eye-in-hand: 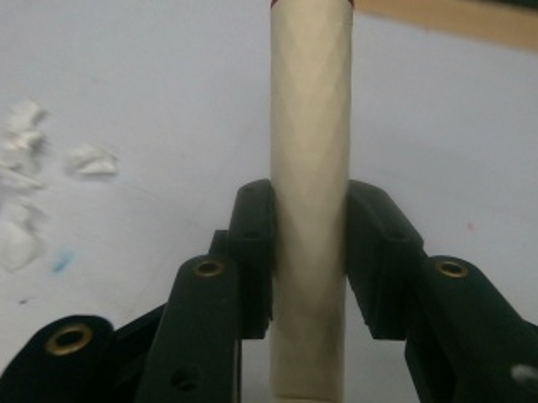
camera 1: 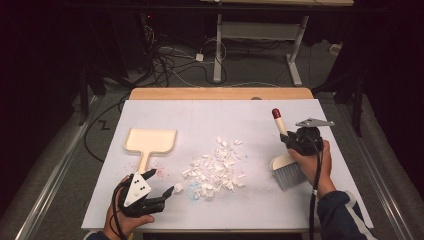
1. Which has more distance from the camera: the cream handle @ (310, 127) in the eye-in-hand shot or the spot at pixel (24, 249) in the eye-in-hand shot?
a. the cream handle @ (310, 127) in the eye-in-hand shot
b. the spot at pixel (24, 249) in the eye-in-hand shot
b.
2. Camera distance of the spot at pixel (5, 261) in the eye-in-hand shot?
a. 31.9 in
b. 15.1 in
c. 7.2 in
c.
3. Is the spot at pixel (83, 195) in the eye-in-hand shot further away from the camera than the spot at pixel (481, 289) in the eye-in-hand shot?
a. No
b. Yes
b.
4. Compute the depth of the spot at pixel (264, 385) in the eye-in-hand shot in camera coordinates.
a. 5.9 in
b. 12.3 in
a.
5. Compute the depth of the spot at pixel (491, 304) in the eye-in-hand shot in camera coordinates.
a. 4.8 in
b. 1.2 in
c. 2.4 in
c.
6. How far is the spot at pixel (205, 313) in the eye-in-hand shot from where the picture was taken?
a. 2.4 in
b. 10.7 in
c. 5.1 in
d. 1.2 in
a.
